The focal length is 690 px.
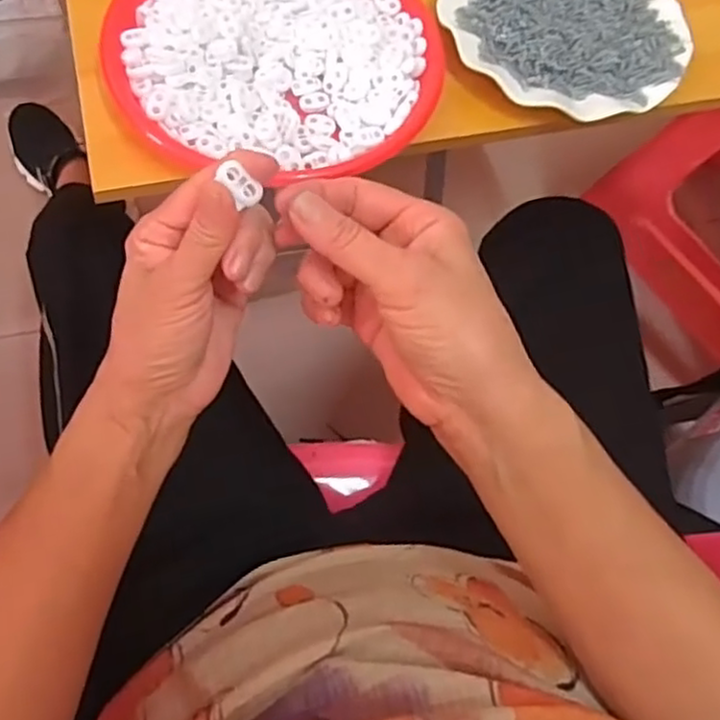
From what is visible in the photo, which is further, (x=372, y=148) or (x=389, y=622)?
(x=372, y=148)

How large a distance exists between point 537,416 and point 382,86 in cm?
28.8

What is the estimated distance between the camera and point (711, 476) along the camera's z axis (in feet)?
2.23

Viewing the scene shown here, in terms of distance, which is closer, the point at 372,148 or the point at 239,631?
the point at 239,631

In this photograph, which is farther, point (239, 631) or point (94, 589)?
point (239, 631)

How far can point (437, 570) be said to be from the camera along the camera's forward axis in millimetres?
415

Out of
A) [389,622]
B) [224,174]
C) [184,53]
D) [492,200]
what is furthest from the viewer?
[492,200]

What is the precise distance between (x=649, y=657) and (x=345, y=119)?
1.131 feet

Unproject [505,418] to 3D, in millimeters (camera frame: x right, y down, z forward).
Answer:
(56, 21, 298)

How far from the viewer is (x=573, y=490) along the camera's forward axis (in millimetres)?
314

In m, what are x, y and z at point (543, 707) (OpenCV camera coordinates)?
(0.074, 0.143, 0.336)

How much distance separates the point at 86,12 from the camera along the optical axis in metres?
0.46

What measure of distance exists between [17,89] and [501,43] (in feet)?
2.72

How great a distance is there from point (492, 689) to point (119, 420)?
0.20 meters

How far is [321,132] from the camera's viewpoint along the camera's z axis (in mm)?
469

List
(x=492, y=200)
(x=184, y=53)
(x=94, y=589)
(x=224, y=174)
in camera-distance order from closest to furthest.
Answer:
(x=224, y=174)
(x=94, y=589)
(x=184, y=53)
(x=492, y=200)

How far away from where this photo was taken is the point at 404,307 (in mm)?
284

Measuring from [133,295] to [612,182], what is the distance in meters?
0.79

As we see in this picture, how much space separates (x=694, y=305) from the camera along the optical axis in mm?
926

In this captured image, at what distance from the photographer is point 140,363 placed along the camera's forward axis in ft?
1.00

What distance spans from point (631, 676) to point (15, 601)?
10.57 inches

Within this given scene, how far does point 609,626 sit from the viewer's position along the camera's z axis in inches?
13.42

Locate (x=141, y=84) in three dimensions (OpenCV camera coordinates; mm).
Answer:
(-152, -192, 444)
